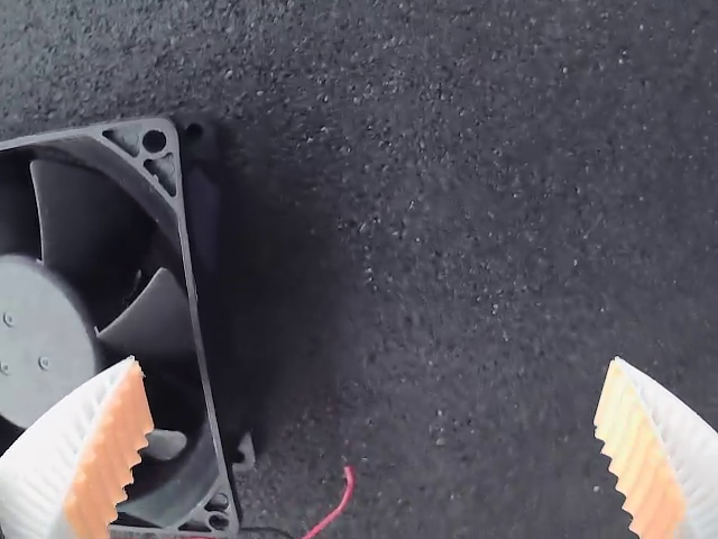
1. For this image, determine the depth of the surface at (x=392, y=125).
About 131mm.
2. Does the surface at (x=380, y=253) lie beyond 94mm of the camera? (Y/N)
Y.
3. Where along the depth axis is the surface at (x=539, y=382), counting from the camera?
About 148mm.
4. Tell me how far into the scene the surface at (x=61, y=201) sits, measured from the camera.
About 107mm.
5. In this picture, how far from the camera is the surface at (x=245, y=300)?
About 141mm.
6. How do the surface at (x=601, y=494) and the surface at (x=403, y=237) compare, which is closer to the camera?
The surface at (x=403, y=237).
